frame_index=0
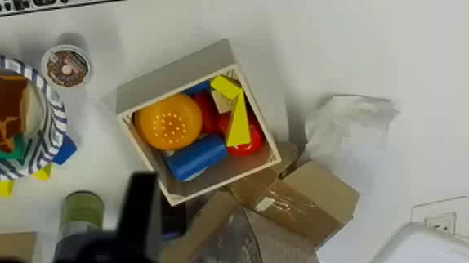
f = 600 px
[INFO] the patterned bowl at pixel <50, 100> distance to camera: 0.601 m
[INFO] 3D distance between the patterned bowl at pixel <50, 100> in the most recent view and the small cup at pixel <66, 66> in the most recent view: 0.041 m
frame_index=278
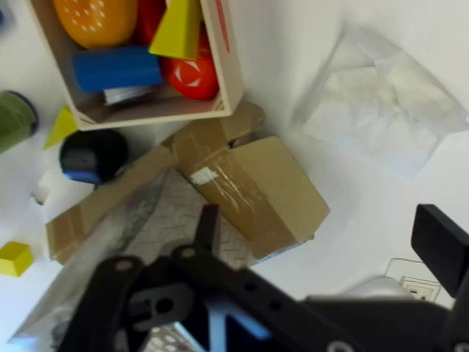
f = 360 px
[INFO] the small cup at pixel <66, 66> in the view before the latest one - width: 0.048 m
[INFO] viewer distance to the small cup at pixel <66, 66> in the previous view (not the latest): 0.584 m
